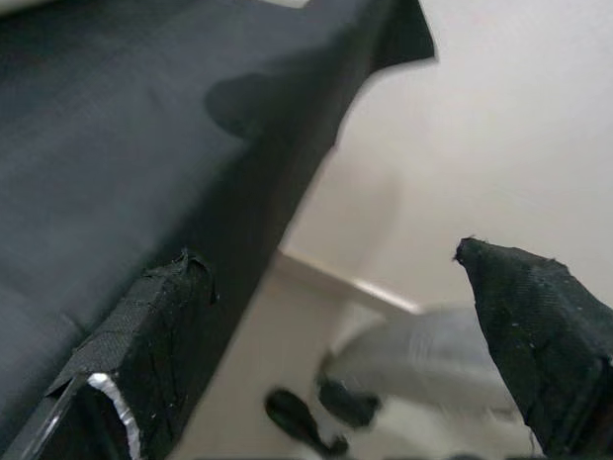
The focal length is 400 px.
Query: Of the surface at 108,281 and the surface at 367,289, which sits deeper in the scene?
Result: surface at 367,289
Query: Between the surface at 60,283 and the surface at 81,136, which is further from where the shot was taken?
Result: surface at 81,136
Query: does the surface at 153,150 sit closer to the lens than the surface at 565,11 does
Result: yes
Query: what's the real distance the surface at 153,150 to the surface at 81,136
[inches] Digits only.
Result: 1.0
